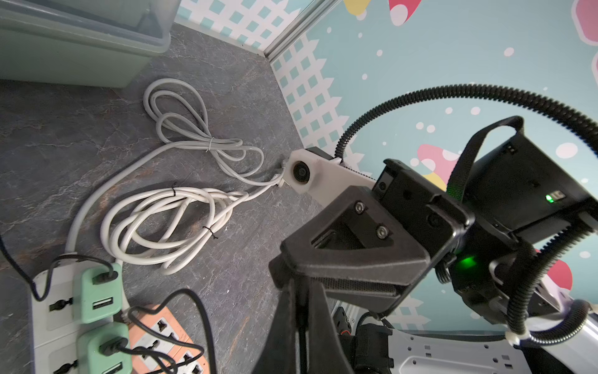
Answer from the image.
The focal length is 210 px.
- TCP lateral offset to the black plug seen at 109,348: 15 centimetres left
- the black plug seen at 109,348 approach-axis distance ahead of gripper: 3 centimetres
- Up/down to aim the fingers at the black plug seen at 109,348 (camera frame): Down
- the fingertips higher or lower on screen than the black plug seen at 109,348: Higher
